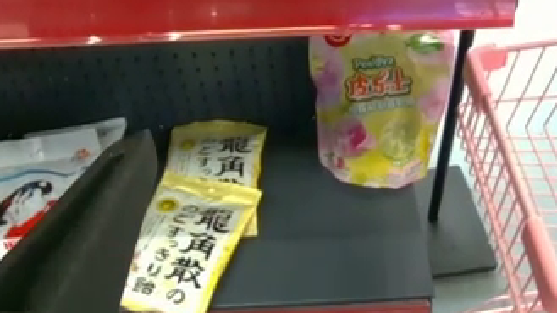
Q: How much further from the lens than the spot at pixel <131, 58> is the spot at pixel <468, 298> (centimeters)?
A: The spot at pixel <468, 298> is farther from the camera than the spot at pixel <131, 58> by 42.4 cm.
Q: Which of the two, the spot at pixel <26, 24> or the spot at pixel <170, 305>, is further from the camera?
A: Of the spot at pixel <26, 24> and the spot at pixel <170, 305>, the one farther from the camera is the spot at pixel <170, 305>.
Q: If you stretched a string from the spot at pixel <226, 229> straight to the spot at pixel <159, 285>, how long would it be (centimeters)?
A: The distance from the spot at pixel <226, 229> to the spot at pixel <159, 285> is 9.8 cm.
Q: Quick sanity check: the spot at pixel <159, 285> more than 100 cm out from the camera?
A: no
Q: Estimate how far the spot at pixel <26, 24> lies from the spot at pixel <170, 305> in the physical scene. I need it in centimeters.
A: In the real scene, the spot at pixel <170, 305> and the spot at pixel <26, 24> are separated by 36.7 cm, point to point.
